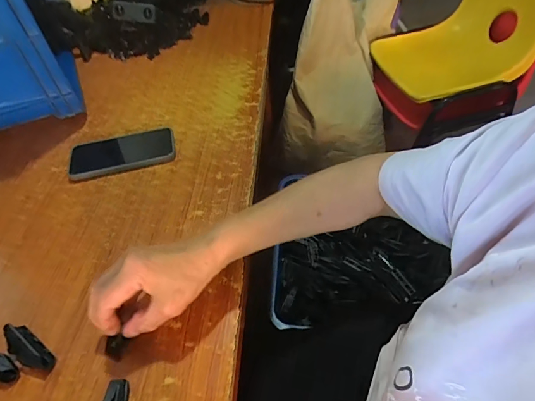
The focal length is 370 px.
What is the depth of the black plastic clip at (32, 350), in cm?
38.4
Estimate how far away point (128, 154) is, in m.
0.585
